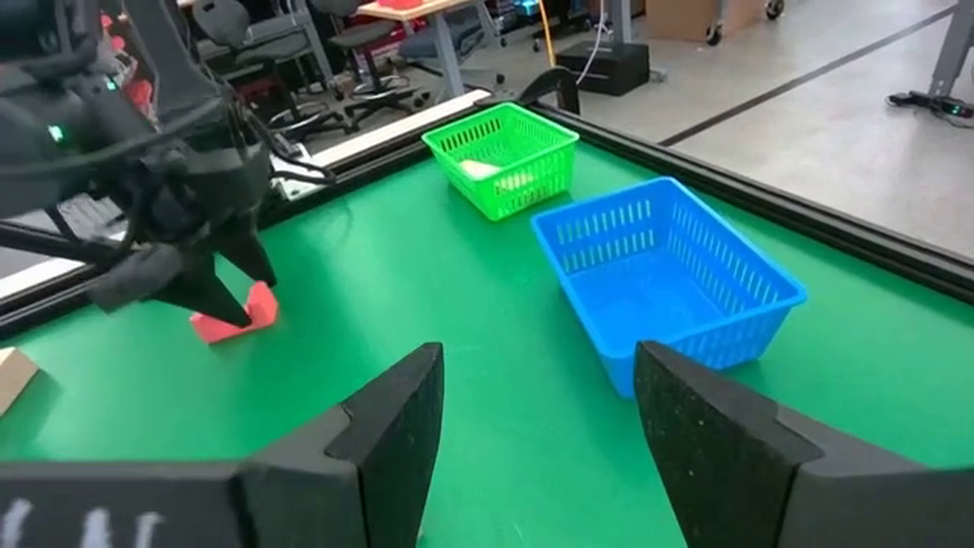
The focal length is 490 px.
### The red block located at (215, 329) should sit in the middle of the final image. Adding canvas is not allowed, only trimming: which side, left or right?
Right

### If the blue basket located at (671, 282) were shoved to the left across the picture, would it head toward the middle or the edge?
The middle

